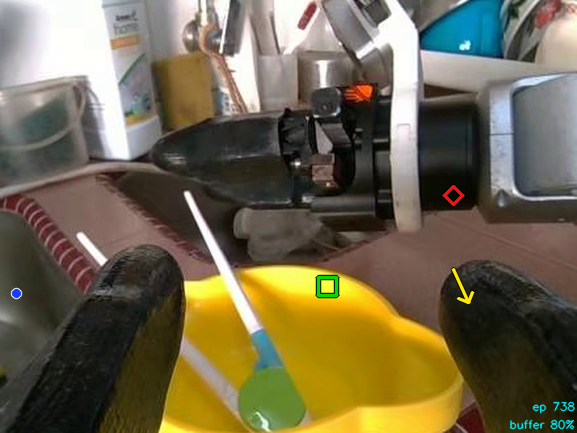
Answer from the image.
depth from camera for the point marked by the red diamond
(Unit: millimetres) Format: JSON {"value_mm": 225}
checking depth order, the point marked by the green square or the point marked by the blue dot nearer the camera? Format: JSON {"value": "point marked by the green square"}
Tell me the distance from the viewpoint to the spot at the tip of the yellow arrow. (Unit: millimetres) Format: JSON {"value_mm": 96}
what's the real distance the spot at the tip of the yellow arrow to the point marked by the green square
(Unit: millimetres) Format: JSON {"value_mm": 156}
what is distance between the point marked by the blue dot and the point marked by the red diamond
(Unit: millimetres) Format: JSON {"value_mm": 492}
